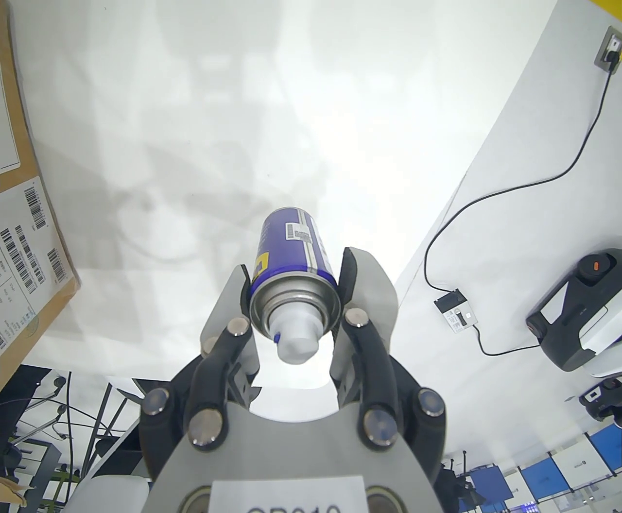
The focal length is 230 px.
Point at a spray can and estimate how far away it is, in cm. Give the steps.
Location: (294, 298)
Endpoints: (250, 285), (336, 285)
Apparent span = 336 − 250 = 86 px
Actual span ≈ 3.7 cm
Distance = focal length × actual span / apparent span = 230 × 3.7 / 86 = 9.9 cm
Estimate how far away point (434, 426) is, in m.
0.064
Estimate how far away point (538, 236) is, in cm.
95.0
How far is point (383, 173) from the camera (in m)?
0.186
